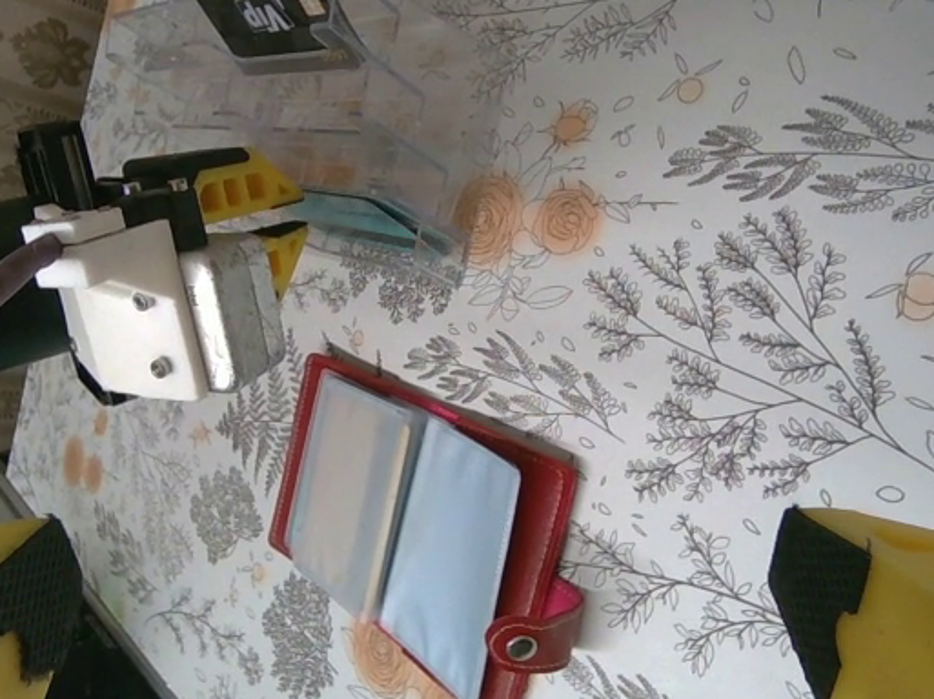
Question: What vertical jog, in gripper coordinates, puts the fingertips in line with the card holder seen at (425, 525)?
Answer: down: 14.6 cm

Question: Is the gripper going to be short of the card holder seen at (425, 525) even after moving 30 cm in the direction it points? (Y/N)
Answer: N

